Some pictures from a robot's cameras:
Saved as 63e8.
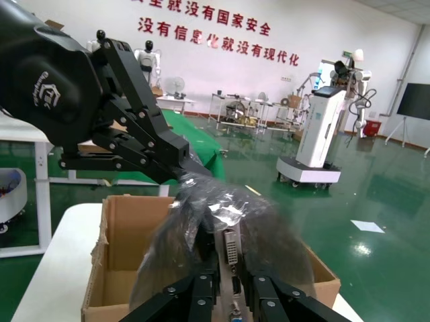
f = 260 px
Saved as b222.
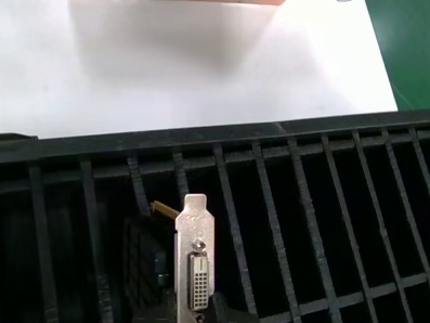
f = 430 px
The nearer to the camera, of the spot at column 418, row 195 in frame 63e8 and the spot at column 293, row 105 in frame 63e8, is the spot at column 418, row 195 in frame 63e8.
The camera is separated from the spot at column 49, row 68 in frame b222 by 0.47 meters.
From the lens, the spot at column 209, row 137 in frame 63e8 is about 1.63 meters away.
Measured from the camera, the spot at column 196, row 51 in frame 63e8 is 5.75 meters away.
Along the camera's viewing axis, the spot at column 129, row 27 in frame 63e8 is 5.21 meters out.
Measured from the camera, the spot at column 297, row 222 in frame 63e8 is 2.29 meters away.
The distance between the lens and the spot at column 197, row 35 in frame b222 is 0.56 meters.
